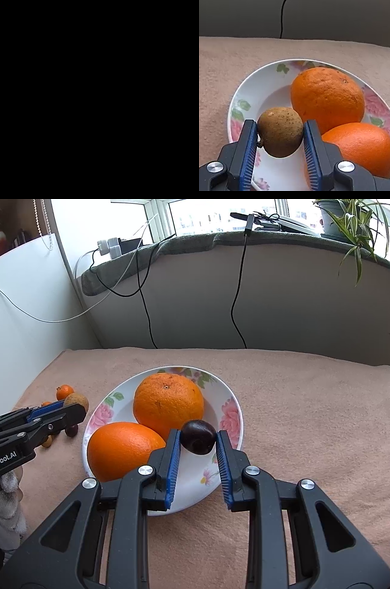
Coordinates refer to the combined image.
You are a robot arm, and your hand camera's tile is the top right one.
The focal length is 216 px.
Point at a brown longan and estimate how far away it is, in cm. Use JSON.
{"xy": [279, 131], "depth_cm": 11.0}
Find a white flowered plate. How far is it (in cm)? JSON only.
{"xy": [249, 90], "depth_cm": 20.4}
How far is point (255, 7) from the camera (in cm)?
42.1
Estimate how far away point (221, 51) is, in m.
0.274
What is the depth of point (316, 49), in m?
0.332
